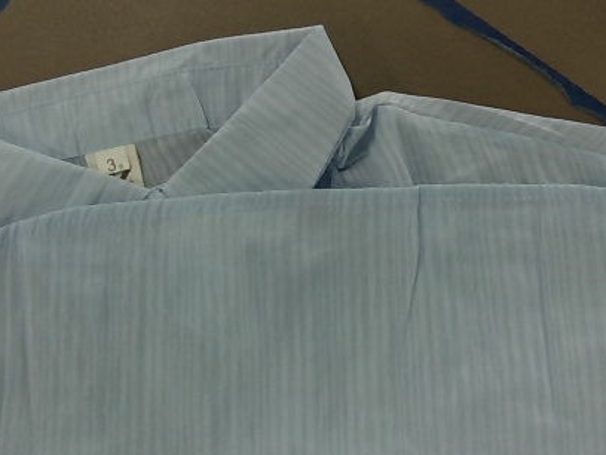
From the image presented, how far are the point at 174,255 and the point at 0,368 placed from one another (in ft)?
0.320

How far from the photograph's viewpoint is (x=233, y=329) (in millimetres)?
321

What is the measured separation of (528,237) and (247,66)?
15.3 cm

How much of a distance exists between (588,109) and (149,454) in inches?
10.05

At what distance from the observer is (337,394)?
316 millimetres

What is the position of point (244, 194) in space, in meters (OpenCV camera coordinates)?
(-0.027, -0.016, 0.321)

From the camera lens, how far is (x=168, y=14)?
0.331 meters

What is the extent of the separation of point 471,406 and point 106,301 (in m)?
0.174

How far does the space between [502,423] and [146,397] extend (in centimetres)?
16.0

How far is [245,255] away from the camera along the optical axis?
0.321 meters

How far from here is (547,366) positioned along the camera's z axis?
30.9 cm

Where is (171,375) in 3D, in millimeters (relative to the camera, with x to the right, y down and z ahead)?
(-61, 68, 322)

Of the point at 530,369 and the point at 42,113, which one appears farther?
the point at 42,113

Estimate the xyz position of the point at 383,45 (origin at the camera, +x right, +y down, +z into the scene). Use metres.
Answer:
(0.039, -0.087, 0.322)

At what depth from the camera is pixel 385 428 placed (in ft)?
1.027

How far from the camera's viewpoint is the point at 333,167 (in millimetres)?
323

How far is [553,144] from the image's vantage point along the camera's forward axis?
31.3 cm

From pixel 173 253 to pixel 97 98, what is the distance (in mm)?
84

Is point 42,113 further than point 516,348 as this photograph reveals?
Yes

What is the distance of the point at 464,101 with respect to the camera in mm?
318
